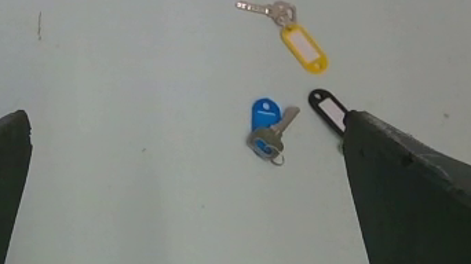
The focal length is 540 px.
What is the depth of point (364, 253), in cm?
37.0
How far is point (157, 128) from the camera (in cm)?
38.2
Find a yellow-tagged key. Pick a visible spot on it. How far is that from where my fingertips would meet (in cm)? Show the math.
Where the fingertips would meet: pixel (183, 125), depth ~ 14.9 cm
Yellow-tagged key: pixel (300, 43), depth ~ 44.6 cm
Forward = object depth - fingertip depth = 44.6 - 14.9 = 29.7 cm
Right of the fingertips ~ 9.3 cm
Down from the fingertips ~ -3.3 cm
Straight-line distance = sqrt(forward**2 + right**2 + down**2) = sqrt(29.7**2 + 9.3**2 + (-3.3)**2) = 31.3 cm
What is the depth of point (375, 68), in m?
0.455
